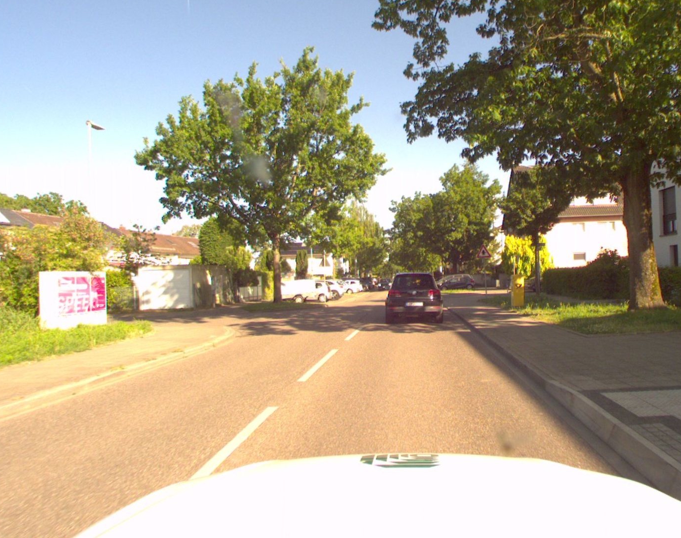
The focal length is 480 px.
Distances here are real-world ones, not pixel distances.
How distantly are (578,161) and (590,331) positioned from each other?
16.9 feet

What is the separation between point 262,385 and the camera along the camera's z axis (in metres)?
6.86

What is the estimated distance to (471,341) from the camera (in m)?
10.3

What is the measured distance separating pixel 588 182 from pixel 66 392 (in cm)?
1165

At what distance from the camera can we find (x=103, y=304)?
51.9ft

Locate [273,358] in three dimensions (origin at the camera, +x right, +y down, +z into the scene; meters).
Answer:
(-1.19, 1.65, 9.15)

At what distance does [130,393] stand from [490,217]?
66.1 metres

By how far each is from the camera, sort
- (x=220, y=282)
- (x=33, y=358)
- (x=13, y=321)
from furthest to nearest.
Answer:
(x=220, y=282) > (x=13, y=321) > (x=33, y=358)

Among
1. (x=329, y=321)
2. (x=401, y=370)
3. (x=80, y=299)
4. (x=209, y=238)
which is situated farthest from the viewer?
(x=209, y=238)

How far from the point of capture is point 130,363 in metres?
8.90

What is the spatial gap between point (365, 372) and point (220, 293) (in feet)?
80.5

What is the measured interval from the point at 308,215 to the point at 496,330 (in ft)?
54.1

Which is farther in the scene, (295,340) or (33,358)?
(295,340)

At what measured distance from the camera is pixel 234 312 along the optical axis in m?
24.6

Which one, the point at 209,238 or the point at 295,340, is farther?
the point at 209,238

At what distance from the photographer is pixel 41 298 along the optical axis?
1406 cm

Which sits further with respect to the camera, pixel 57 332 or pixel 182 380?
pixel 57 332

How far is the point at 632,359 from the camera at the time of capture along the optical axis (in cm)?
660

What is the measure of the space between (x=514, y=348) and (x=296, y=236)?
2021cm

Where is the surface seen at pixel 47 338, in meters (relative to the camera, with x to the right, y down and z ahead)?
(-6.25, 1.49, 11.23)

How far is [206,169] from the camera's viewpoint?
25484 millimetres

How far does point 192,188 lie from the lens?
2334cm

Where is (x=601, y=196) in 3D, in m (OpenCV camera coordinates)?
(7.89, -2.17, 13.68)
